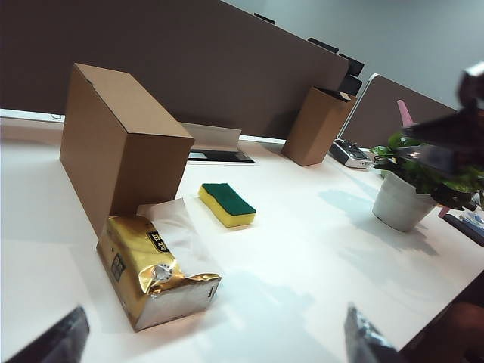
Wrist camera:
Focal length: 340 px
**Question:** If the gold tissue pack is the target, which direction of camera turn would worsen the aim, right or left?
**Answer:** right

**Question:** If this photo were cropped to just its right half, would most of the gold tissue pack survive the crop?
**Answer:** no

